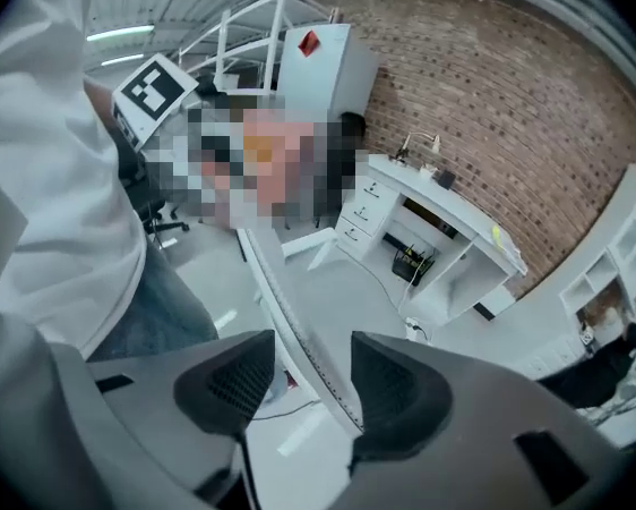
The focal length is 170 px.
The 3D distance between the point at 428,155 and the point at 393,189 comes to 0.614 metres.
The segment joining the point at 393,188 and the point at 418,258 has a length of 0.891 metres.
The point at 393,188 appears at a camera distance of 0.959 metres.
Comparing the point at 328,96 with the point at 433,341, the nearer to the camera is the point at 328,96.
Between the point at 428,155 and the point at 393,189, the one more in the foreground is the point at 393,189.
